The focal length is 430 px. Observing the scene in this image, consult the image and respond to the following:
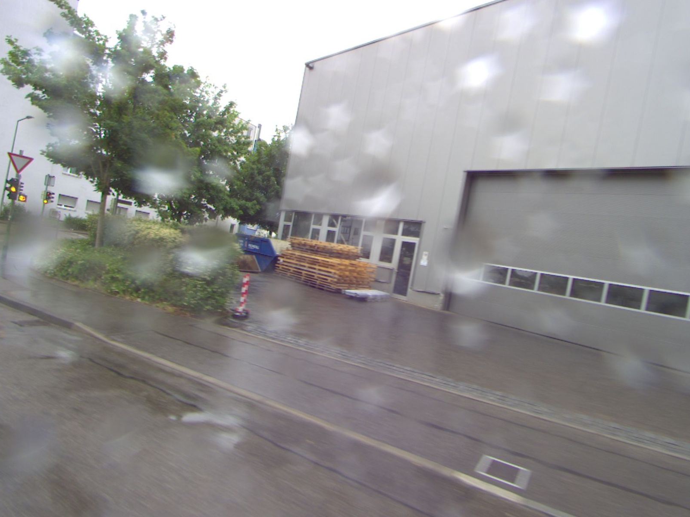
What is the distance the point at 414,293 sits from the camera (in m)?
16.5

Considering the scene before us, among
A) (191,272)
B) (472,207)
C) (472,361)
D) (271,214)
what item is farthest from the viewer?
(271,214)

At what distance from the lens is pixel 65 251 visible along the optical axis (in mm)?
11855

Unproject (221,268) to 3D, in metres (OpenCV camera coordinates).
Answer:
(-2.44, 0.18, 8.37)

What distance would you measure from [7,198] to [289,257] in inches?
1354

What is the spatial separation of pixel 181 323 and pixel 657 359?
11.9 metres

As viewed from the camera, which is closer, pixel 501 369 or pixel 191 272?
pixel 501 369

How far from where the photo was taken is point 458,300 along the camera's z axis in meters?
15.7

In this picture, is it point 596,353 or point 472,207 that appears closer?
point 596,353

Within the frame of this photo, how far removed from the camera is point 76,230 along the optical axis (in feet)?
130

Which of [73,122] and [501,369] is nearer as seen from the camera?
[501,369]

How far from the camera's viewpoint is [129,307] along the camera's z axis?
888 cm

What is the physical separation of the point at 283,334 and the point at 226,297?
1597 millimetres

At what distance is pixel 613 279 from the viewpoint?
40.1 feet

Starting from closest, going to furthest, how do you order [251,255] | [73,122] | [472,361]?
[472,361], [73,122], [251,255]

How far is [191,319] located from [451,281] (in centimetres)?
1034

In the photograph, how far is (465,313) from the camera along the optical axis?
1540cm

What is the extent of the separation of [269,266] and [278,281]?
1573 millimetres

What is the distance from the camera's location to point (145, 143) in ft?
44.4

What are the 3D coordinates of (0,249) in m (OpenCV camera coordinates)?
(-16.98, -0.43, 20.87)

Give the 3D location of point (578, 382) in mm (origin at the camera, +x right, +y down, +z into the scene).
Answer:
(4060, 2081, 7356)

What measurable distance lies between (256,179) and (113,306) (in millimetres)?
18750

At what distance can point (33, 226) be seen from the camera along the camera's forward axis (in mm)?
36069
